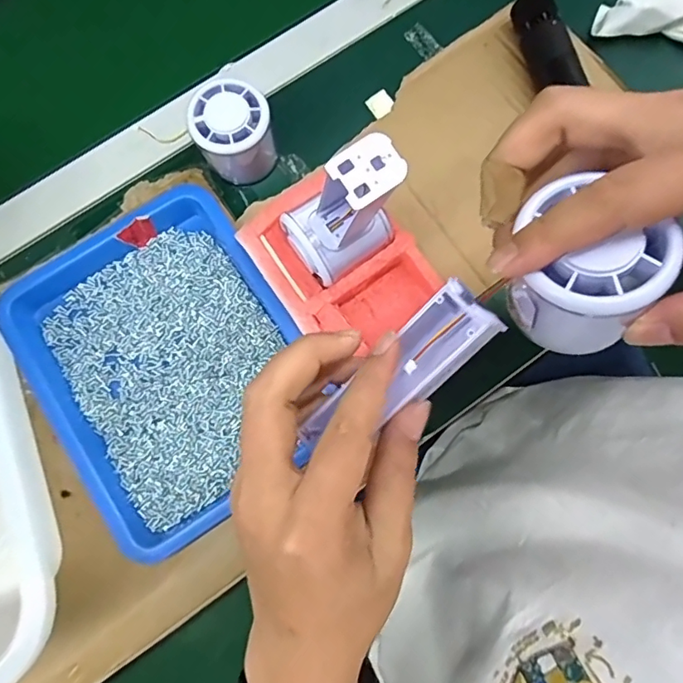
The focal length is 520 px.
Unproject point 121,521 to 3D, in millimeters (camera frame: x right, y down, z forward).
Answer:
(-146, 119, 357)

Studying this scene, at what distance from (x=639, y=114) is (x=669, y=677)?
20.7cm

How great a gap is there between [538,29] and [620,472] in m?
0.326

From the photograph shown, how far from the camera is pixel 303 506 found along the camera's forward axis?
0.192 meters

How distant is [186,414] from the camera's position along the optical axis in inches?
14.82

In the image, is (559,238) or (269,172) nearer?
(559,238)

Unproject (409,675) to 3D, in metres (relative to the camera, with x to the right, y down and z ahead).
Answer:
(0.051, 0.250, 0.402)

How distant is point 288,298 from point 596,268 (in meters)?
0.214

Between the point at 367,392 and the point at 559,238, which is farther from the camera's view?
the point at 367,392

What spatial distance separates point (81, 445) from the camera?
1.201 ft

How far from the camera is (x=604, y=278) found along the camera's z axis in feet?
0.595

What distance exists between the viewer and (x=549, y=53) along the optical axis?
0.380 metres

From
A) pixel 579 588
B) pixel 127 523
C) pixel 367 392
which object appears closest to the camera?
pixel 367 392

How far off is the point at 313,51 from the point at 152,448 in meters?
0.343

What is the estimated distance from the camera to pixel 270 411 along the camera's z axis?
0.666ft

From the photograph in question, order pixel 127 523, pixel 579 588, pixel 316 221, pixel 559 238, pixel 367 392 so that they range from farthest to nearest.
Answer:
pixel 127 523, pixel 316 221, pixel 579 588, pixel 367 392, pixel 559 238

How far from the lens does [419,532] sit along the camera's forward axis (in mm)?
445

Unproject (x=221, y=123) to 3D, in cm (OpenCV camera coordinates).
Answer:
(-8.4, -15.3, 36.1)

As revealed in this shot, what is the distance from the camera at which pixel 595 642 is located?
0.752 ft

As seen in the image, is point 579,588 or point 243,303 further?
point 243,303

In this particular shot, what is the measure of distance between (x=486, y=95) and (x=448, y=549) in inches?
14.23

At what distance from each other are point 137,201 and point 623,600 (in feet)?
1.332

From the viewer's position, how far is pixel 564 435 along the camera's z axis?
1.295 ft
